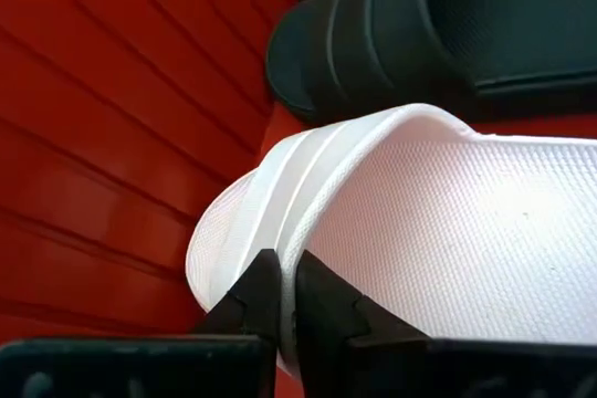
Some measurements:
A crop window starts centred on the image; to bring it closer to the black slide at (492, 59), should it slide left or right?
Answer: right
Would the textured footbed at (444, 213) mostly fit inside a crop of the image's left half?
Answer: no
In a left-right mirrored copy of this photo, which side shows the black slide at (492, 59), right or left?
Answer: left
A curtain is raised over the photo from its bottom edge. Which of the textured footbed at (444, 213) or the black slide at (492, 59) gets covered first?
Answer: the textured footbed
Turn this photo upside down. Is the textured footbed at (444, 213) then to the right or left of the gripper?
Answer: left
